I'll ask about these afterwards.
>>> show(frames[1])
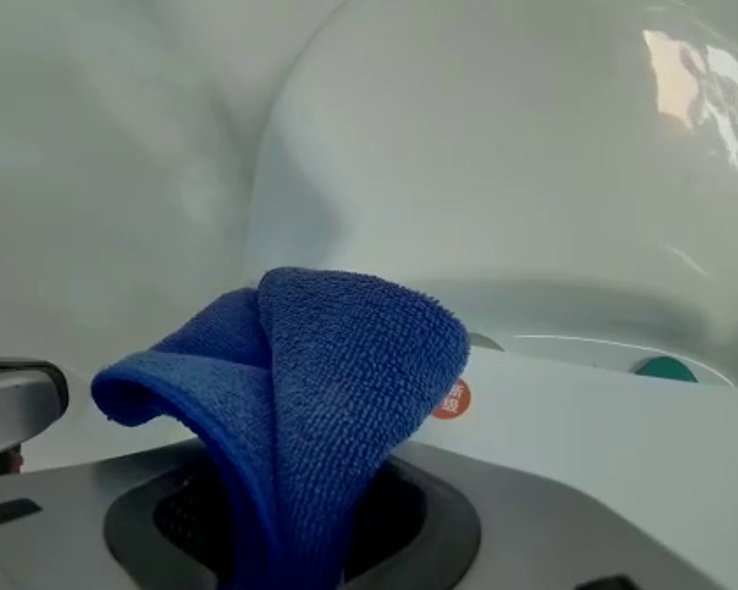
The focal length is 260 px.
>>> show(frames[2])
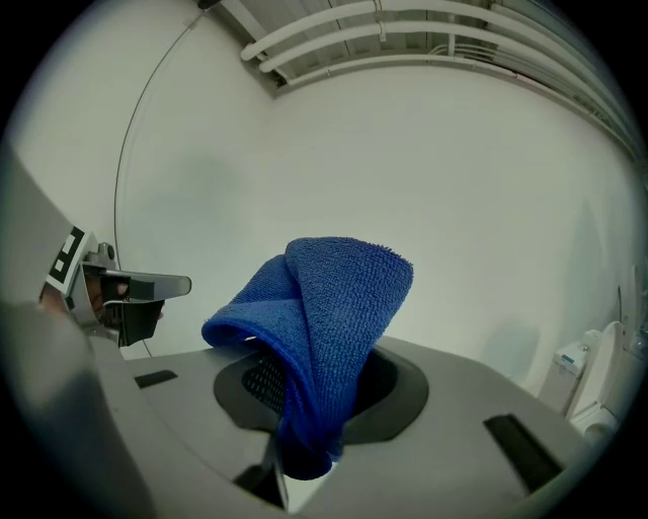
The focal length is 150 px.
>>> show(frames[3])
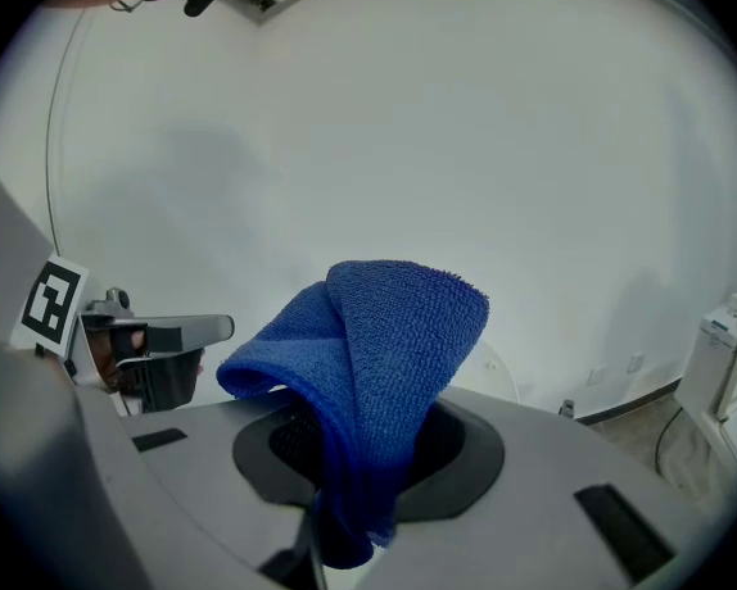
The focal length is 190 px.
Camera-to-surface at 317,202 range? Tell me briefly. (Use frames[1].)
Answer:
Depth: 14.0 cm.
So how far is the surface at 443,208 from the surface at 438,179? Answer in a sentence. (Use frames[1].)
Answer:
It comes to 1.5 cm.
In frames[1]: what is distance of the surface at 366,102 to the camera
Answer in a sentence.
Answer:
The depth is 11.6 cm.
